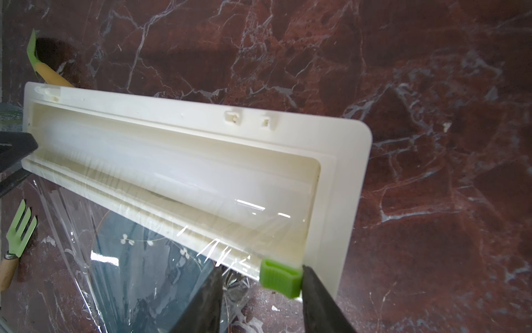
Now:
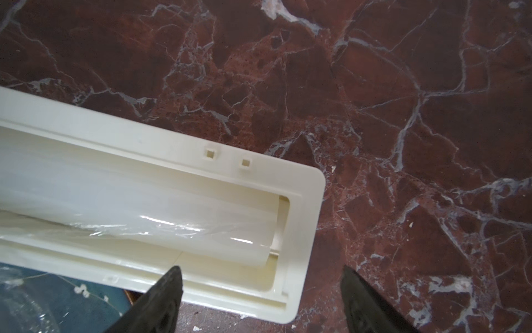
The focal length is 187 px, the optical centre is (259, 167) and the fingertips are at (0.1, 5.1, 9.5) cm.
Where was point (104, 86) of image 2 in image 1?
[190, 88]
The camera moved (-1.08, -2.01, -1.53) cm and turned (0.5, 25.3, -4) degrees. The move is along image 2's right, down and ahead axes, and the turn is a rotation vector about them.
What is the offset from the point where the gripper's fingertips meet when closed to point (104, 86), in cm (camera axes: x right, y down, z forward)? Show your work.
In image 1: (190, 88)
Lens distortion: small
Without the rotation = (190, 88) rotated by (-0.5, -25.3, 4) degrees = (78, 55)
Parallax in y = 55 - 86 = -31 px
Pixels from centre = 55 - 167 = -112 px
Depth = (focal length * move down - pixels from centre * move ahead) / parallax = (187 * (-2.01) - (-112) * (-1.53)) / (-31) = (-375.87 - 171.36) / (-31) = -547.23 / (-31) = 17.7 cm
Right of the camera ≈ -14.7 cm
Down from the camera ≈ -7.1 cm
Offset = (right, down, depth) - fingertips = (-14.7, -7.1, 17.7) - (0.1, 5.1, 9.5) = (-14.8, -12.2, 8.2) cm
Between the fingers? no
